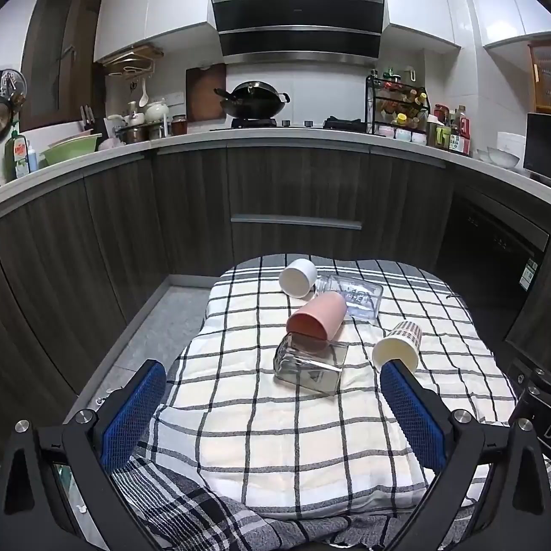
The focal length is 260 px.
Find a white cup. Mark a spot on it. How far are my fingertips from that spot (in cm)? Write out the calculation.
Where the fingertips would meet: pixel (273, 355), depth ≈ 13.1 cm
White cup: pixel (298, 278), depth ≈ 51.7 cm
Forward = object depth - fingertip depth = 51.7 - 13.1 = 38.6 cm
Right of the fingertips ≈ 5.0 cm
Down from the fingertips ≈ -5.3 cm
Straight-line distance = √(forward² + right² + down²) = √(38.6² + 5.0² + (-5.3)²) = 39.3 cm
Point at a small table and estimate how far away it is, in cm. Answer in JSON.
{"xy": [248, 339], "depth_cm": 43.8}
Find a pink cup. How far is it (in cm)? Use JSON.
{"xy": [316, 316], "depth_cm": 37.9}
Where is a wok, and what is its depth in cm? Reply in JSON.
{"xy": [253, 100], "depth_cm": 98.6}
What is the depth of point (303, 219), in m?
1.124
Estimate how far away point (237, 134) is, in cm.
92.5
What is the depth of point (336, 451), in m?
0.266
